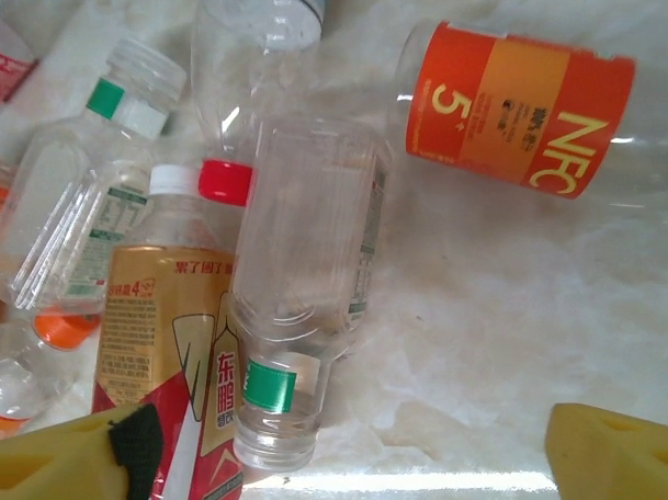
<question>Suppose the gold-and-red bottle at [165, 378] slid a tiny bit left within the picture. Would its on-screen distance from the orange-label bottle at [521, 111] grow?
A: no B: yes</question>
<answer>B</answer>
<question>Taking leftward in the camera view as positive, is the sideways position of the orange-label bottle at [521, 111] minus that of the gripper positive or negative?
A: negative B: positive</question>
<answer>A</answer>
